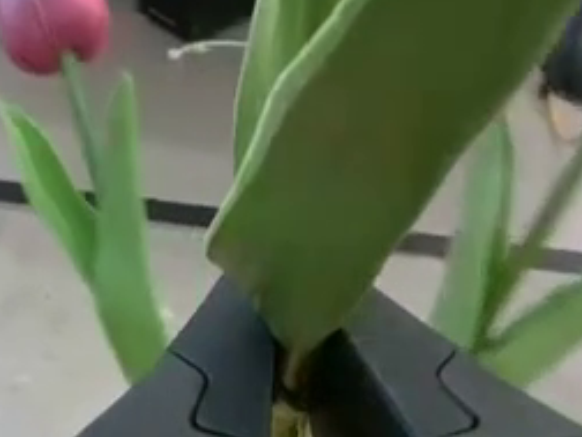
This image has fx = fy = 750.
Input: From the camera, how far is the broad leaf at 465,12?
Output: 7.7 cm
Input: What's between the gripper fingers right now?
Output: the base of a green plant
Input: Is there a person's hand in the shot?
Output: No, there's no hand in view.
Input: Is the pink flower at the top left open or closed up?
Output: The pink flower is closed up in a bud shape.
Input: I'm trying to figure out if pixel 26,260 or pixel 21,49 is closer to the camera. Which?
Output: pixel 21,49
